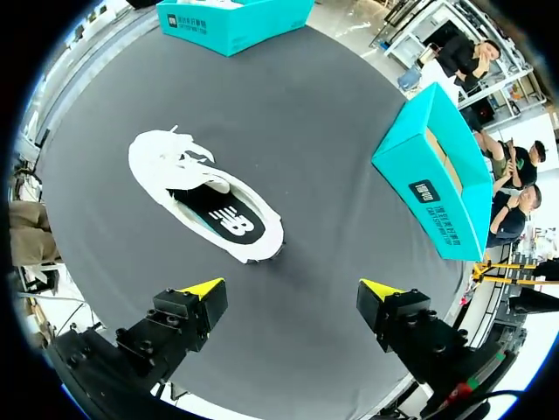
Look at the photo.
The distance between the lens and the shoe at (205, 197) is 23.0 cm.
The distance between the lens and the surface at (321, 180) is 31.0 cm.
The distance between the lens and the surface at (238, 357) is 25.3 cm.
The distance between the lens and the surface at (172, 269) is 24.2 cm.
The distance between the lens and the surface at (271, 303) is 27.6 cm.
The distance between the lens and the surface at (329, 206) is 31.0 cm.
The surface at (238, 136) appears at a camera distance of 28.1 cm.
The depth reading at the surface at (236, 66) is 28.7 cm.
